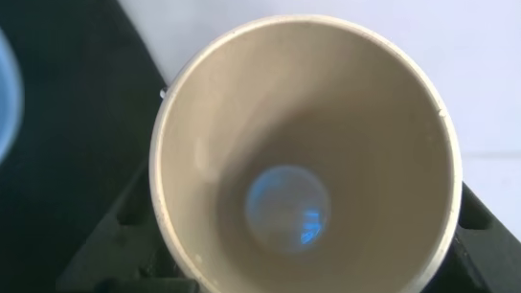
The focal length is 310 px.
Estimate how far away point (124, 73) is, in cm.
28.6
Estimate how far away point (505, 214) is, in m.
0.394
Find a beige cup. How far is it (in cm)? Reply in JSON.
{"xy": [303, 111], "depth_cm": 11.7}
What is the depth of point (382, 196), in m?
0.104
